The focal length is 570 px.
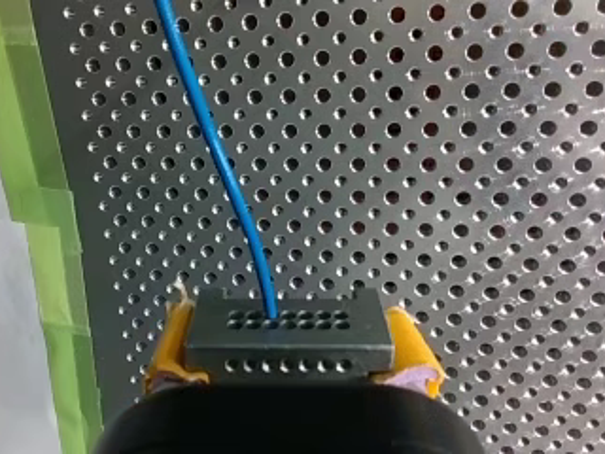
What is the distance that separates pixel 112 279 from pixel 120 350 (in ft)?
0.20

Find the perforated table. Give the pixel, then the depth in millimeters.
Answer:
(490, 142), 321 millimeters

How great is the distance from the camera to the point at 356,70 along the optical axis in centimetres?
32.0

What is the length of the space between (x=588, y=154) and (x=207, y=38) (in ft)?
0.72

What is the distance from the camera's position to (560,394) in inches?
14.67

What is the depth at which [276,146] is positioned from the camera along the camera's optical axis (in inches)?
13.51

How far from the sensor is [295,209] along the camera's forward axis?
35.6 centimetres

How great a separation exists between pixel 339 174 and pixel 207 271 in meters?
0.11

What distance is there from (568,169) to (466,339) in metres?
0.12

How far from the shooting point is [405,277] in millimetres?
361

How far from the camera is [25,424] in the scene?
0.48 meters

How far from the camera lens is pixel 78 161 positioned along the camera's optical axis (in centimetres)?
37.1

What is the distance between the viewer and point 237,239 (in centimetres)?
37.0

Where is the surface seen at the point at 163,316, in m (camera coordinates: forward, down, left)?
(0.403, 0.064, 0.100)

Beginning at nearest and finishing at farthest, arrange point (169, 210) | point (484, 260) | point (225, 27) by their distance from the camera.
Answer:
point (225, 27), point (484, 260), point (169, 210)

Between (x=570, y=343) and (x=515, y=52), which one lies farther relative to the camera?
(x=570, y=343)

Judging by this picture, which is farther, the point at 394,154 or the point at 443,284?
the point at 443,284

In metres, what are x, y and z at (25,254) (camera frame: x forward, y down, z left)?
(0.407, 0.020, 0.201)
